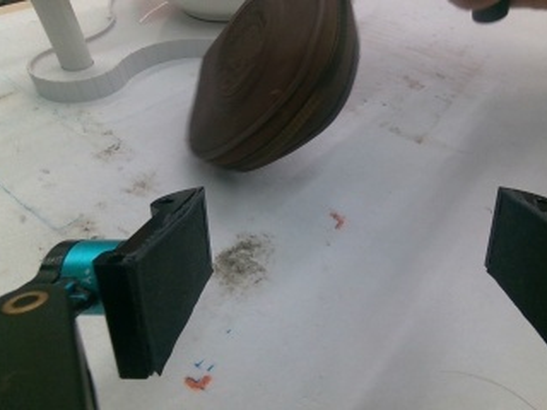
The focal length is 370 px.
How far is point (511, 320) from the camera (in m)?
0.164
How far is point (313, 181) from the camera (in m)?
0.212
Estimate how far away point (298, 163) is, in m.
0.223
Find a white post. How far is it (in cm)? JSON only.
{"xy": [81, 58], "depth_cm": 24.8}
